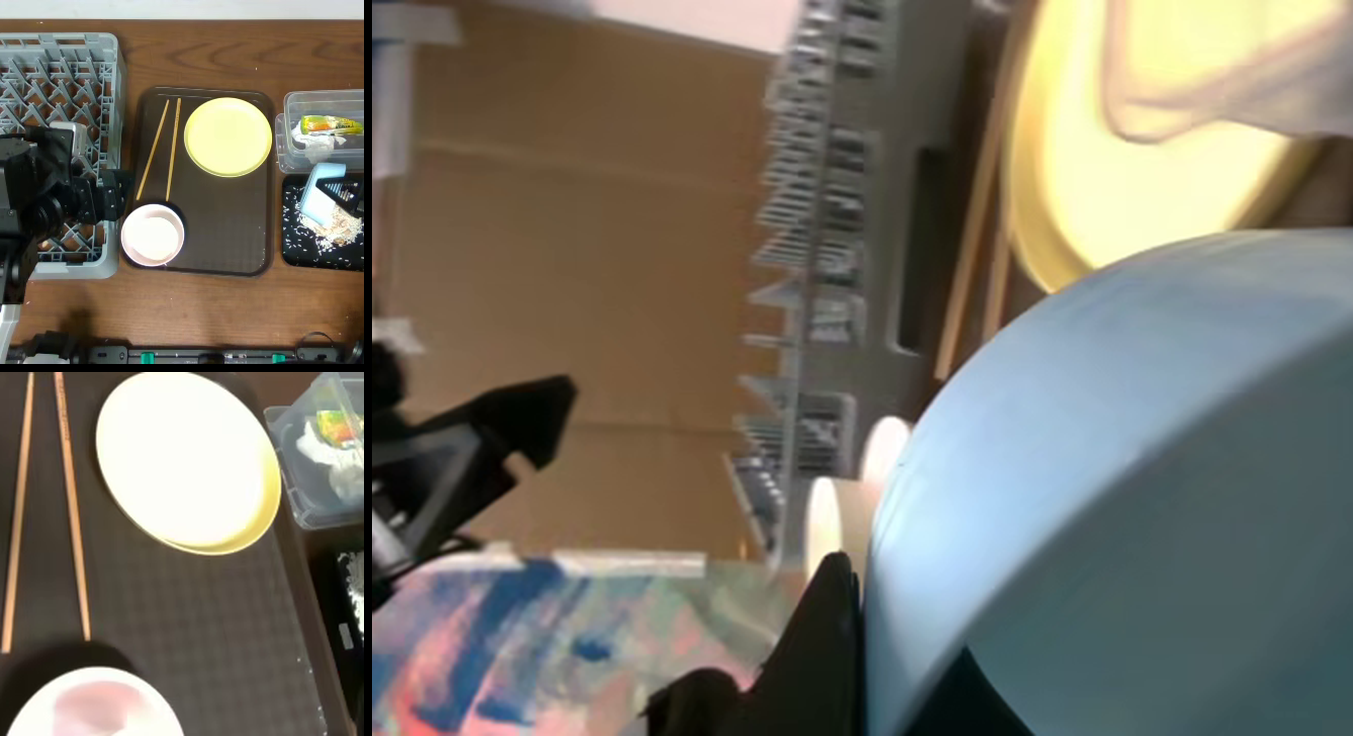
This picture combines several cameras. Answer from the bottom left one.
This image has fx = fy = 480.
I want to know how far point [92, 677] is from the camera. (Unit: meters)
0.307 meters.
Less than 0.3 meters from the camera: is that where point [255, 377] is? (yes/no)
No.
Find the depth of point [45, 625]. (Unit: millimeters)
346 millimeters.
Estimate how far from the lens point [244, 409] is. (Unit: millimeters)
483 millimeters.
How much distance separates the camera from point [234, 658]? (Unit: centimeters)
41.0 centimeters.
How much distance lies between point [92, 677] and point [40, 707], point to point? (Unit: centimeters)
3.7 centimeters.
